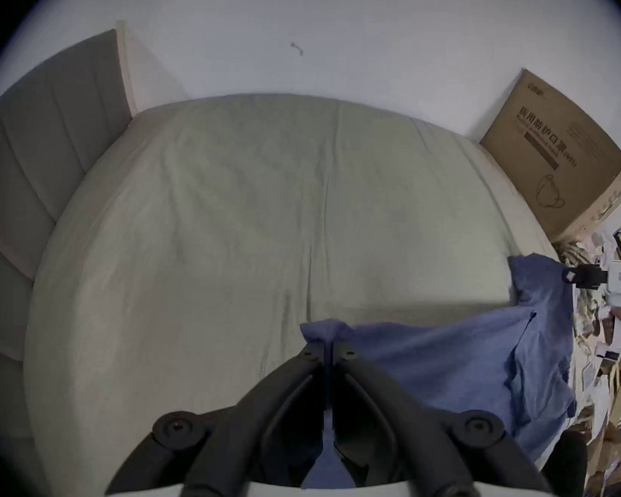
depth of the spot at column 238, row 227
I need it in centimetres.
28.7 centimetres

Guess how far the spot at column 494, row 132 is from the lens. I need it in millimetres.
648 millimetres

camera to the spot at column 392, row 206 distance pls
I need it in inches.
13.8 inches

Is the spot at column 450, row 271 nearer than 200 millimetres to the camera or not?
no

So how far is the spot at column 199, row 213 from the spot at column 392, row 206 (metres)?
0.317 metres

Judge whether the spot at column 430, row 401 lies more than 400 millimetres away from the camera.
no

